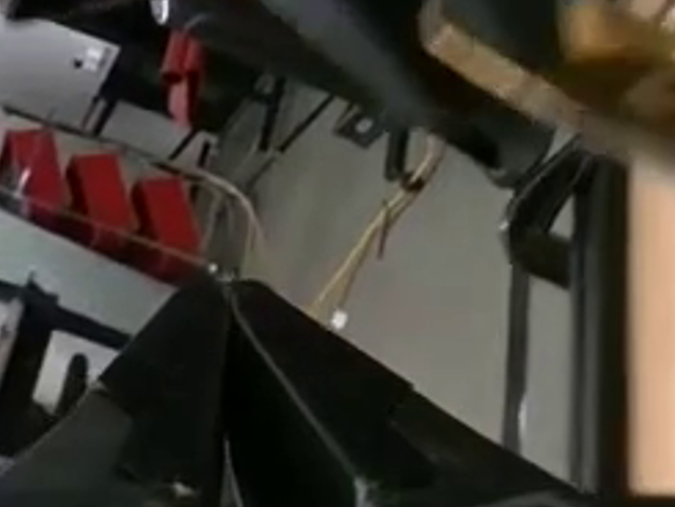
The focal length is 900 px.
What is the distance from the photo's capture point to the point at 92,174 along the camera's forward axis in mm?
4229

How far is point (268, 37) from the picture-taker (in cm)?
208.6

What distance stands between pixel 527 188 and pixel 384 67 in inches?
15.82

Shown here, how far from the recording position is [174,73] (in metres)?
2.600

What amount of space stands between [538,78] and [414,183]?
271.5 centimetres

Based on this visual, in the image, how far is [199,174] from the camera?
4606mm

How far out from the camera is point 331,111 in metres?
3.748

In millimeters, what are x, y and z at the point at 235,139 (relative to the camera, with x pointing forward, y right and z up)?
(4830, -557, 620)

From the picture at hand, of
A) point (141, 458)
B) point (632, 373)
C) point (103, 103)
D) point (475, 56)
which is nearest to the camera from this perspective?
point (141, 458)

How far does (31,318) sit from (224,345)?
3.170 meters

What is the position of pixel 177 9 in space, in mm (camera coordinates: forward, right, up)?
(2038, -371, 573)

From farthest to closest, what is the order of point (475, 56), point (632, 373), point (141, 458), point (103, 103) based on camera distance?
point (103, 103) → point (632, 373) → point (475, 56) → point (141, 458)

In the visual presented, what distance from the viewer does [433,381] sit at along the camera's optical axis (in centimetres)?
236.4

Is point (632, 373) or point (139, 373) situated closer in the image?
point (139, 373)

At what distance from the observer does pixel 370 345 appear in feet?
9.044

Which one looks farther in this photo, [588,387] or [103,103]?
[103,103]

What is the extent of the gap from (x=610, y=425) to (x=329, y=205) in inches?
119.09

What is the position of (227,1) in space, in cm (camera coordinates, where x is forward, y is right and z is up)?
(204.0, -25.4, 58.7)

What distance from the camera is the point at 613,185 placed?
507 millimetres

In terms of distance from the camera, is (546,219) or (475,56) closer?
(475,56)

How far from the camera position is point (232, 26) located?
2.064 meters

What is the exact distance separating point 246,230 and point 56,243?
3.050ft

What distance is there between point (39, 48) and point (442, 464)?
4527 millimetres
